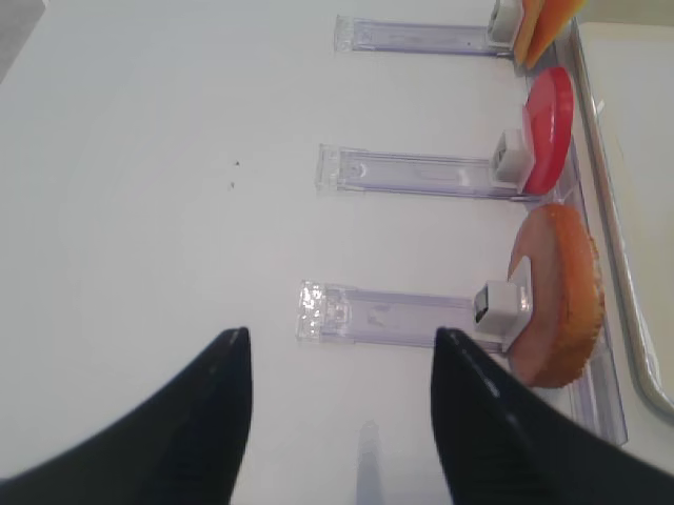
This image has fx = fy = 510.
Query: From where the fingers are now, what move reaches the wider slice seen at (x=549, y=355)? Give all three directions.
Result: right by 9.8 cm, then down by 7.3 cm, then forward by 10.0 cm
